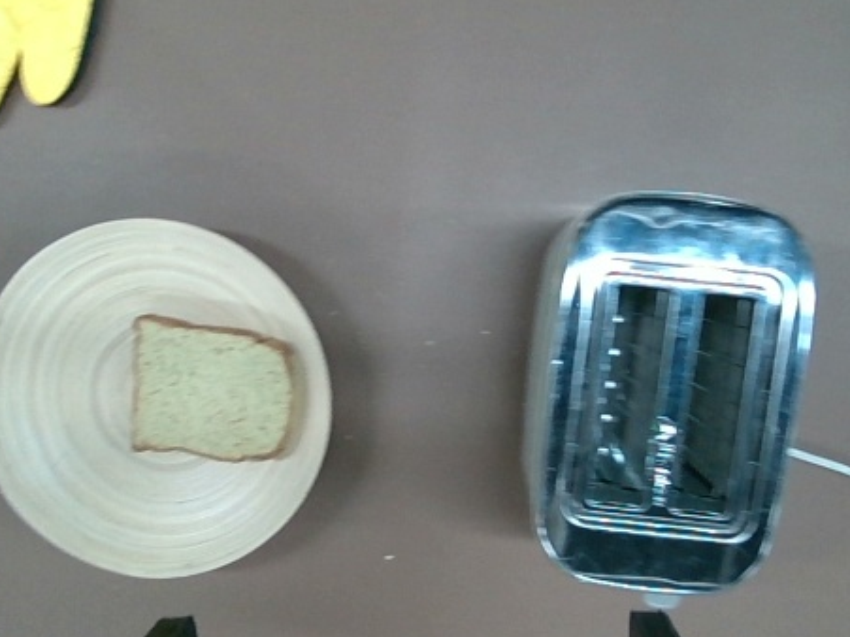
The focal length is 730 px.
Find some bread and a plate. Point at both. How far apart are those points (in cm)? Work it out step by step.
Bread: at (217, 396), depth ≈ 60.1 cm
Plate: at (132, 513), depth ≈ 63.5 cm
Difference in the image plane ≈ 13.5 cm
Depth difference = 63.5 - 60.1 = 3.4 cm
Straight-line distance = sqrt(difference in the image plane^2 + depth difference^2) = sqrt(13.5^2 + 3.4^2) = 13.9 cm
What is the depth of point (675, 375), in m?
0.444
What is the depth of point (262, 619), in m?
0.666
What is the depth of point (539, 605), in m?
0.653
